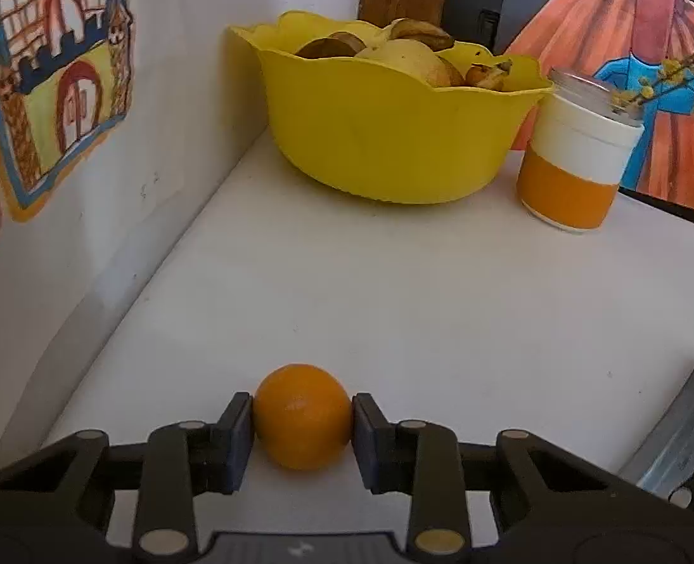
(1) Point to the white counter. (Use 'not visible' if it's out of view.)
Solution: (x=425, y=308)
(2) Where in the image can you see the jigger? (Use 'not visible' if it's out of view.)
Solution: not visible
(3) what is distance of the smooth round orange to the camera
Round it. Write numbers in words. (Use 'not visible' if it's out of view.)
Solution: Five inches
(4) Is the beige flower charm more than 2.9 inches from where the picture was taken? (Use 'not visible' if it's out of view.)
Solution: not visible
(5) Along the viewing direction, how far away is the surface at (x=668, y=228)? Round it. Write numbers in words.
Solution: Fifteen inches
